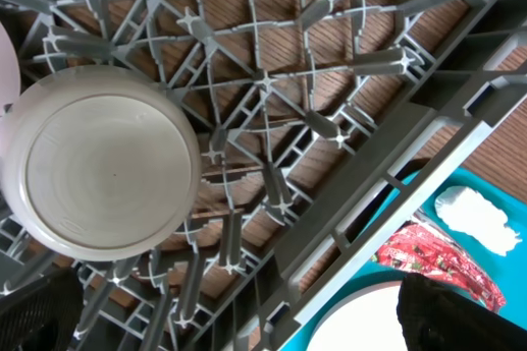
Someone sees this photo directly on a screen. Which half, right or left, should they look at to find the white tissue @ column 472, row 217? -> Right
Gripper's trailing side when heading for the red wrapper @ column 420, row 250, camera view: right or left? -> Left
